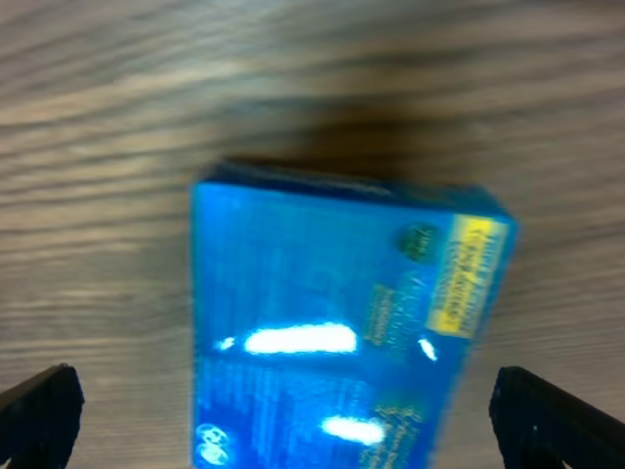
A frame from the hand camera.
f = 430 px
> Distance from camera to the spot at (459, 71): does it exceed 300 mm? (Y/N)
N
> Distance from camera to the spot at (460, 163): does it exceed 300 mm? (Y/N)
N
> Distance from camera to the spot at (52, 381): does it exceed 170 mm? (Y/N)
N
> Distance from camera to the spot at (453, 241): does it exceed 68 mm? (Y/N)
Y
